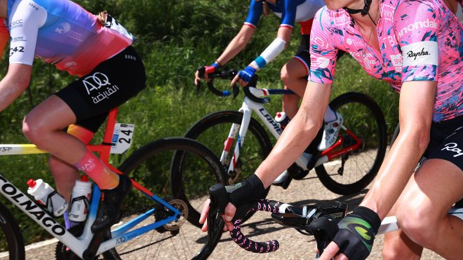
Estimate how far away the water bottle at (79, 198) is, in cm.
376.6
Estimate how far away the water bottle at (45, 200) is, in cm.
367.0
